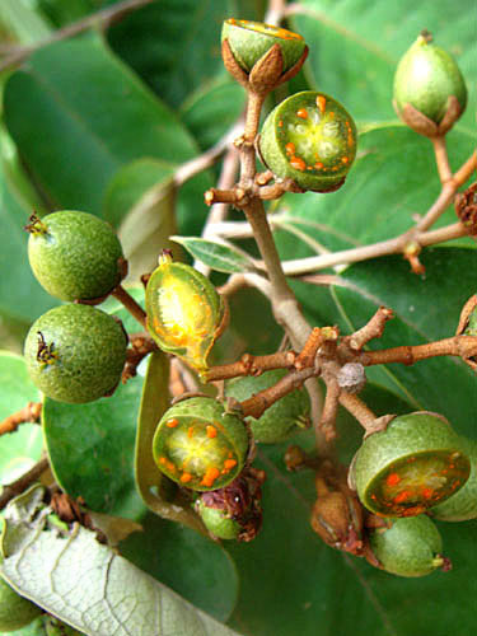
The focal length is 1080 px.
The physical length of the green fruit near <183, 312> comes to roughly 0.7 inches.
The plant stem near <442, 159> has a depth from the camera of 7.8 inches.
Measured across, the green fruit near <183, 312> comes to 0.5 inches.
